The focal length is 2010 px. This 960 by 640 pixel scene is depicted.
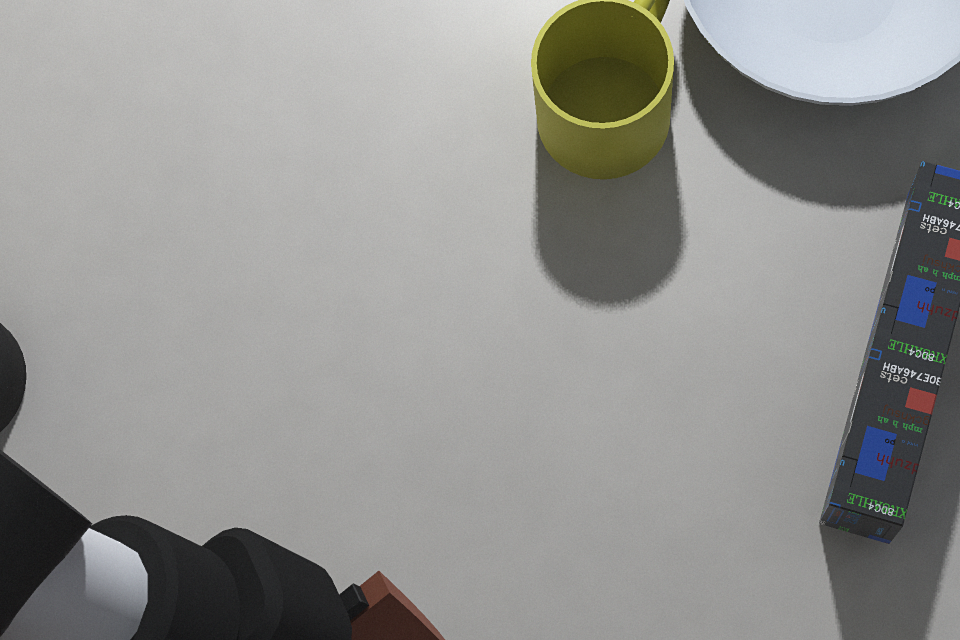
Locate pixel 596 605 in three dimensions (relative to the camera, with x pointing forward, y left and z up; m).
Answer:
(1.046, -0.061, -0.149)

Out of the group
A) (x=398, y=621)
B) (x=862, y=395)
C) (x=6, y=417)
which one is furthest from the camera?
(x=6, y=417)

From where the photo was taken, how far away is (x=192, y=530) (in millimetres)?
1072

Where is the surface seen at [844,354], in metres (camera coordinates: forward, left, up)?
(1.074, -0.195, -0.018)

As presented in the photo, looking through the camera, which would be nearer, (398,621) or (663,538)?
(398,621)

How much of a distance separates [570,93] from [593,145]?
2.76 inches

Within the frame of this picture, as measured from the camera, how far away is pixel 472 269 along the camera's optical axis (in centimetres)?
110.1

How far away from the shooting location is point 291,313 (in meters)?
1.10

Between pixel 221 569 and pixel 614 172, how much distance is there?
17.30 inches

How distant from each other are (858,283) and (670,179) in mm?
117

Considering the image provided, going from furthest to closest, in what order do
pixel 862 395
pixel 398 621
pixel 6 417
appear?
pixel 6 417
pixel 862 395
pixel 398 621

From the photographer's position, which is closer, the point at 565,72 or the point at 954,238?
the point at 954,238

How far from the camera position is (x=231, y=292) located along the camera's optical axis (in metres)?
1.11

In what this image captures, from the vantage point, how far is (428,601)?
1053mm

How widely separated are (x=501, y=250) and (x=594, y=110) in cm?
9.5

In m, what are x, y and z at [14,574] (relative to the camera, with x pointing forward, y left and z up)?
(0.644, 0.149, -0.082)

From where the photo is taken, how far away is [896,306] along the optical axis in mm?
1023

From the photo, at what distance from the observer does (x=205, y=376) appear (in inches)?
43.09

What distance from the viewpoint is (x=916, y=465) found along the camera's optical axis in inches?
39.39

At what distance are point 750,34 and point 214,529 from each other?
1.318 ft

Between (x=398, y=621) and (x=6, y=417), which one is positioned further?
(x=6, y=417)

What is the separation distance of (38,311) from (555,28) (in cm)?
32.5

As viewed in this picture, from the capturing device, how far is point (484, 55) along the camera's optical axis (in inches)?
44.69
